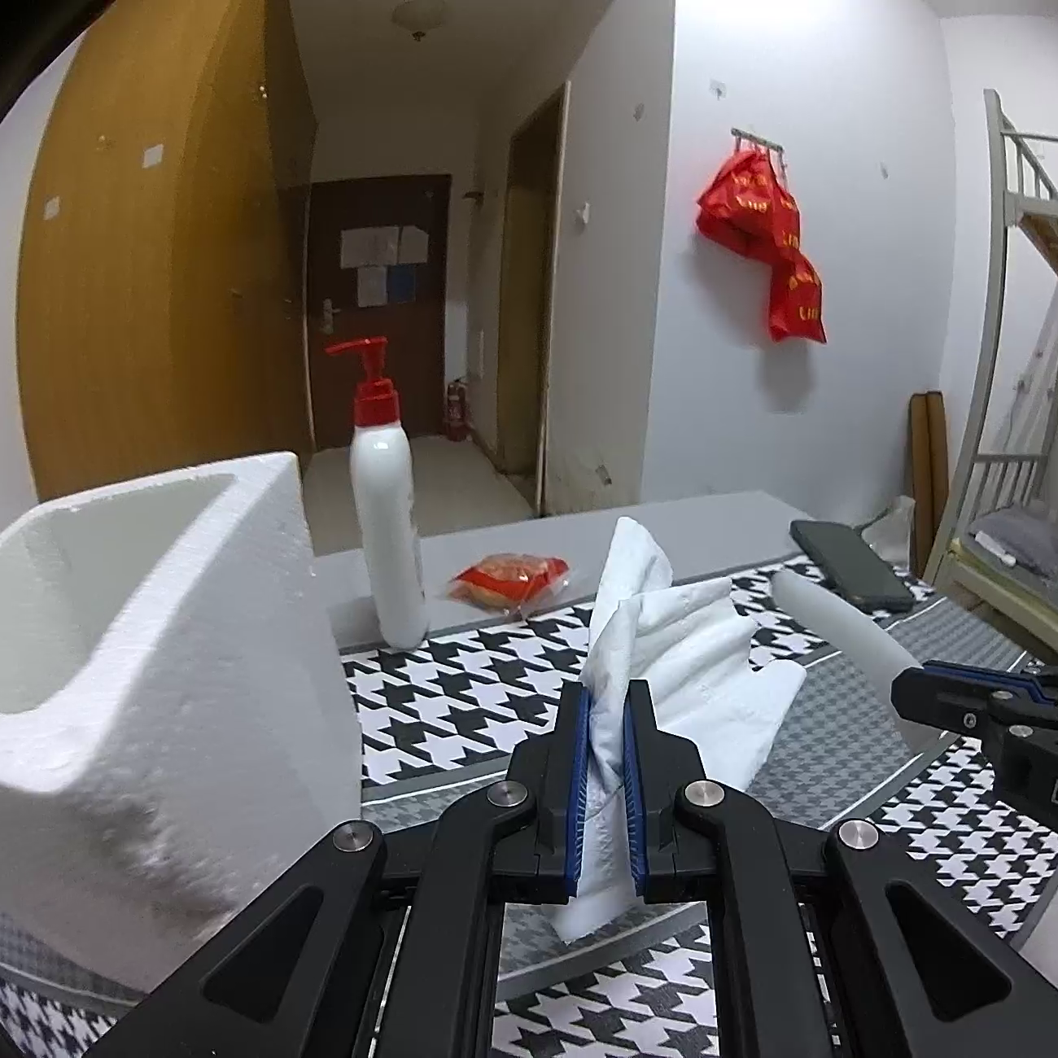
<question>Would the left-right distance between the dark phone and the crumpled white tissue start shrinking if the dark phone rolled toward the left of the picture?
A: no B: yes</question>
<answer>B: yes</answer>
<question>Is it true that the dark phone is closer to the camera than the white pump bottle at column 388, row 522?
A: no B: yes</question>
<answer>A: no</answer>
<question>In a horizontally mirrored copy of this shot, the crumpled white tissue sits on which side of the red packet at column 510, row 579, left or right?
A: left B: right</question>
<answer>A: left</answer>
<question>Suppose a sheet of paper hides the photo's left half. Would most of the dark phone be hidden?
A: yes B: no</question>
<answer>B: no</answer>
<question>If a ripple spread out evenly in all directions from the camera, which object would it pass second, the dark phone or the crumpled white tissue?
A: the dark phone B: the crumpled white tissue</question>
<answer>A: the dark phone</answer>
